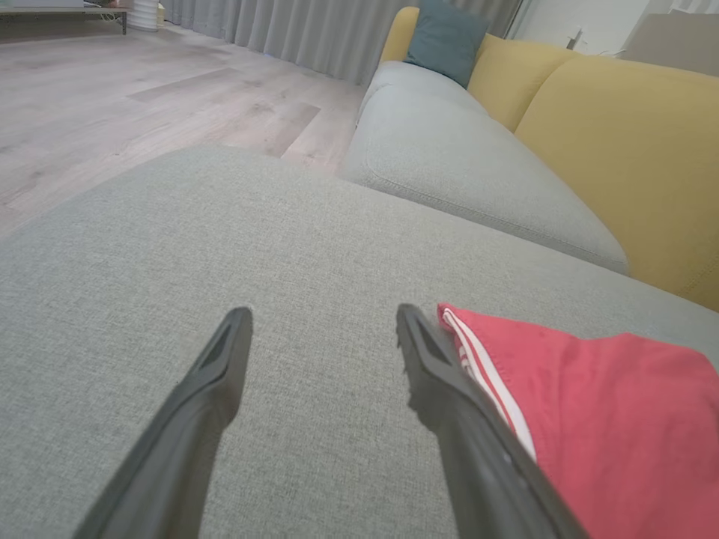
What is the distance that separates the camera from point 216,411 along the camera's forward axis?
0.243 feet

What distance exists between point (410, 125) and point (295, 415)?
843 mm

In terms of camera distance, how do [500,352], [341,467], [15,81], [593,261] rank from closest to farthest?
1. [341,467]
2. [500,352]
3. [593,261]
4. [15,81]

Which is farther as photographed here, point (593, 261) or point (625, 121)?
point (625, 121)

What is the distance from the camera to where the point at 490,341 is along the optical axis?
0.243m

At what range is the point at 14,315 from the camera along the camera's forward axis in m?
0.183

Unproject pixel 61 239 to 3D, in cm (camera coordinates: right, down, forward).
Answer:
(-21.6, -2.3, 24.2)

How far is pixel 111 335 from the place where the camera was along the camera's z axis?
7.49 inches

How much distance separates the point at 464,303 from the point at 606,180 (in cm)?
84.0

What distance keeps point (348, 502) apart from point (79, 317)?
18.0 cm

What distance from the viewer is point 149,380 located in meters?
0.178

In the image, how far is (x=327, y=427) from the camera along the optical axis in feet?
0.625

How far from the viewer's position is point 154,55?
2192 mm

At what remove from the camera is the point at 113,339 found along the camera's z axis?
0.189m

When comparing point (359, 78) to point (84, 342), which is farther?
point (359, 78)

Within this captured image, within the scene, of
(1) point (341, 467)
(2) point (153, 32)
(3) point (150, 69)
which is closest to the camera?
(1) point (341, 467)

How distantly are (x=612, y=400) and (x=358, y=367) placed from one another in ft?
0.495

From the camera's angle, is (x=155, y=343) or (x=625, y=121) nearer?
(x=155, y=343)

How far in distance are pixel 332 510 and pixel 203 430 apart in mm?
127

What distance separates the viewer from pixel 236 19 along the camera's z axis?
10.713 ft

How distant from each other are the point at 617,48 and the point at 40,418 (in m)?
2.200

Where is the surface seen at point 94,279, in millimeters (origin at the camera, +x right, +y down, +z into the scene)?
(-170, 6, 218)

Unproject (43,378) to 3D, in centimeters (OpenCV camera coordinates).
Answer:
(-15.8, 5.5, 16.3)
